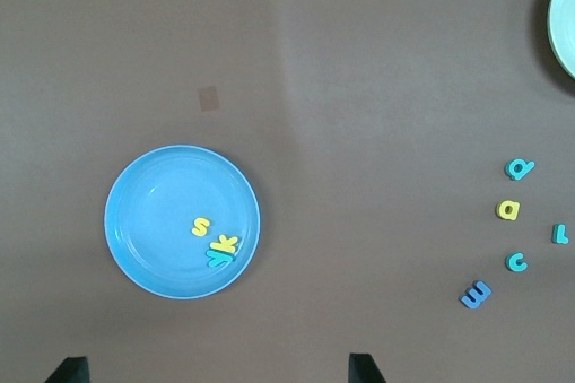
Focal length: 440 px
Quick check: width of the blue plate?
Answer:
197 mm
From this vantage point, how far off is the blue plate?
Answer:
575 mm
